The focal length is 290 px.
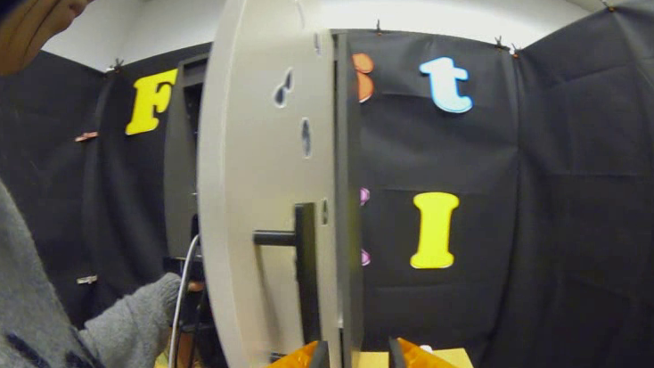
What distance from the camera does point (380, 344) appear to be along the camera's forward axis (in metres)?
0.761

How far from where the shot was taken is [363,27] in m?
0.836

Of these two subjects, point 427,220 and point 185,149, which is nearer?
point 185,149

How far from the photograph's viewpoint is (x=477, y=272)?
2.372ft

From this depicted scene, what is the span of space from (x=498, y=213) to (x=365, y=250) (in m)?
0.406

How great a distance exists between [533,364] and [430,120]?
2.898ft

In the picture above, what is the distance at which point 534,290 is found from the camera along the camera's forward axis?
24.17 inches

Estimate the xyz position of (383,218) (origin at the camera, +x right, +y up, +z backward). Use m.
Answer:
(0.155, -0.107, -0.771)

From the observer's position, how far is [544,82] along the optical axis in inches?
23.45

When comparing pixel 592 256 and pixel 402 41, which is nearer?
pixel 592 256

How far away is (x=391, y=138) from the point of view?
30.13 inches

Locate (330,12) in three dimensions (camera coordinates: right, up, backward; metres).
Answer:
(-0.006, 0.697, -0.862)

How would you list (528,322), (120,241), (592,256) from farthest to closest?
1. (120,241)
2. (528,322)
3. (592,256)

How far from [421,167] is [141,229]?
0.910m

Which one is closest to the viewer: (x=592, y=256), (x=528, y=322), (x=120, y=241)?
(x=592, y=256)

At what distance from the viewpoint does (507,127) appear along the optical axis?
70.7cm

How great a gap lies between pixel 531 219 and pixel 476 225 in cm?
17.1

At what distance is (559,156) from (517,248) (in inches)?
12.77

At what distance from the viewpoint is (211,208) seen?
120 mm

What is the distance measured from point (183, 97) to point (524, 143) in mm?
864

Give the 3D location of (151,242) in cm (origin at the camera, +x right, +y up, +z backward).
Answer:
(-58.1, -19.9, -80.4)

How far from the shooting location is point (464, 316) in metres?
0.725
